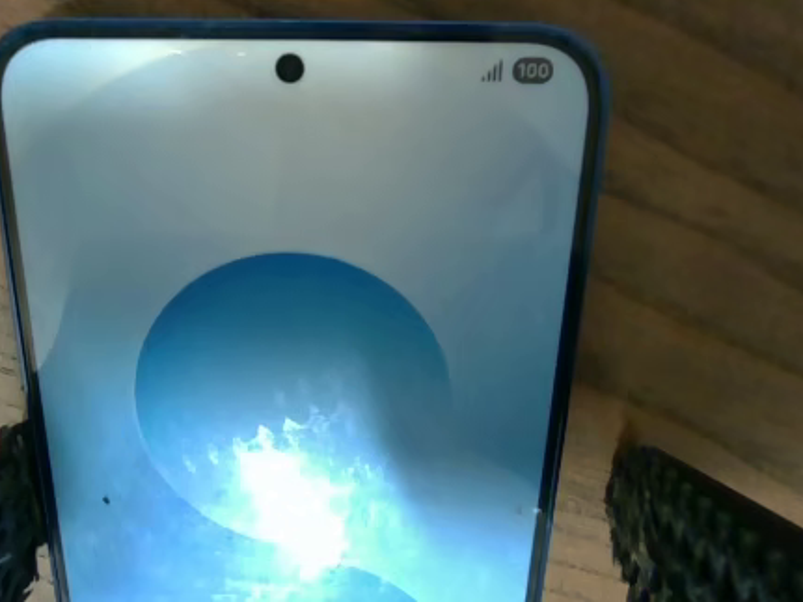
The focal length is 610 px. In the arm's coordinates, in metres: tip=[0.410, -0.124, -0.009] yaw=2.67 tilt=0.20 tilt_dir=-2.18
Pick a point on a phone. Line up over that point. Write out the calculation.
Phone: at (291, 286)
Where the gripper would land: (329, 481)
Gap right in the picture ~ -0.005 m
Gap up in the picture ~ 0.034 m
Picture right, in the arm's axes = (cos(yaw), sin(yaw)) = (cos(2.67), sin(2.67)) = (-0.891, 0.454)
Picture up, in the arm's axes = (-sin(yaw), cos(yaw)) = (-0.454, -0.891)
Move = gap right * picture right + gap up * picture up = -0.005 * (-0.891, 0.454) + 0.034 * (-0.454, -0.891) = (-0.011, -0.033) m
Goal = tip + move = (0.410, -0.124) + (-0.011, -0.033) = (0.399, -0.157) m
Distance to move = sqrt((-0.011)**2 + (-0.033)**2) = 0.035 m
Lined up before moving (within 0.02 m)? 0.035 >= 0.02, so no
